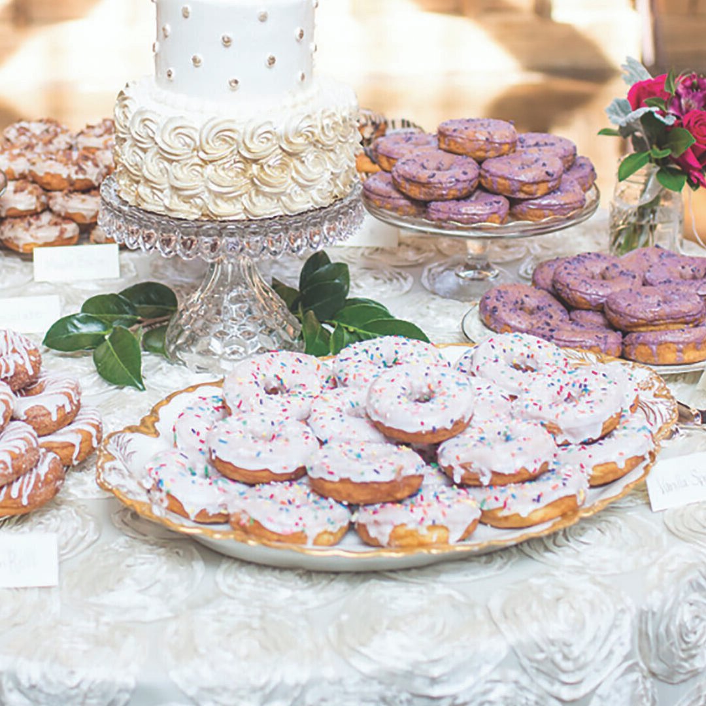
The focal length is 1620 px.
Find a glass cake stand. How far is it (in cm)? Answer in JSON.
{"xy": [229, 272], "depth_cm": 161.1}
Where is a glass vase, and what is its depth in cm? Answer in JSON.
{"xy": [644, 214], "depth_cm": 179.3}
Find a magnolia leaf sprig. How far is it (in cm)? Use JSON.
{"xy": [336, 308], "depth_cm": 163.1}
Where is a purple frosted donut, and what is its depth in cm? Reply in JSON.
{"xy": [520, 308], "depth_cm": 157.6}
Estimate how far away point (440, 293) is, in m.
1.757
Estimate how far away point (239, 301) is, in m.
1.605
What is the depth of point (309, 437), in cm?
124.9
